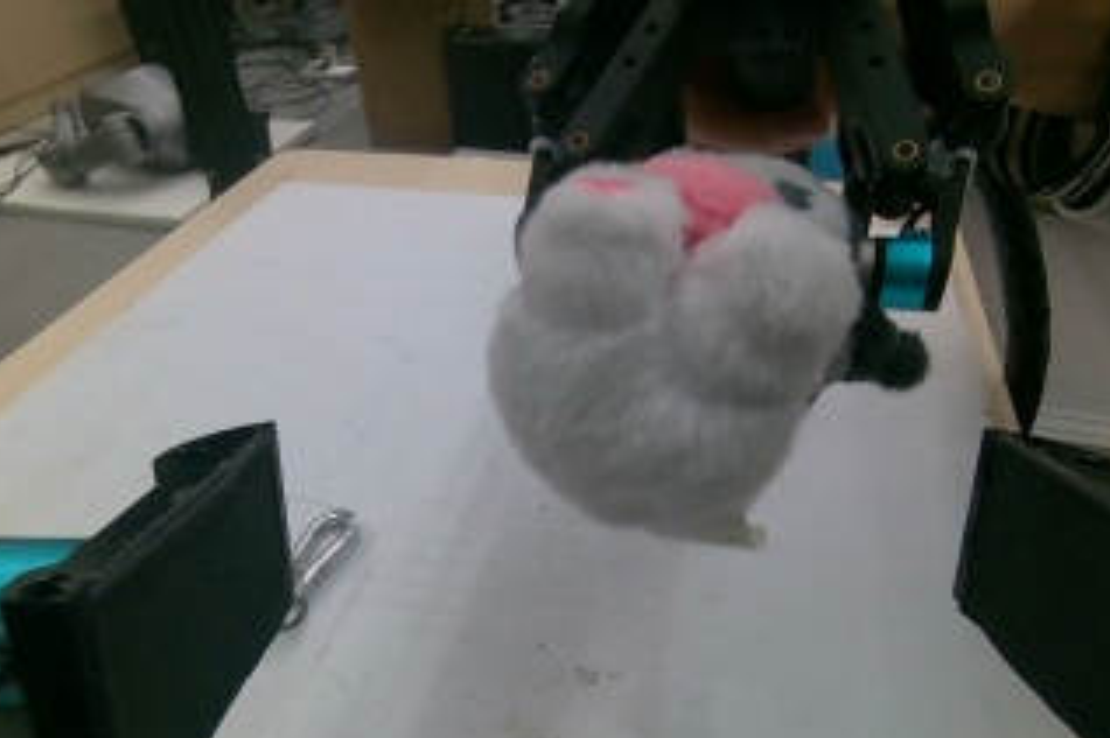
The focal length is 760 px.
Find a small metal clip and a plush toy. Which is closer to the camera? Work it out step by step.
Small metal clip: pixel (330, 533), depth ≈ 33.1 cm
Plush toy: pixel (688, 316), depth ≈ 10.2 cm
Depths: 10.2 < 33.1
Answer: plush toy
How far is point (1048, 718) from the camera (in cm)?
25.6
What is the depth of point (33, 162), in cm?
233.3
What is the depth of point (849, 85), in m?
0.172
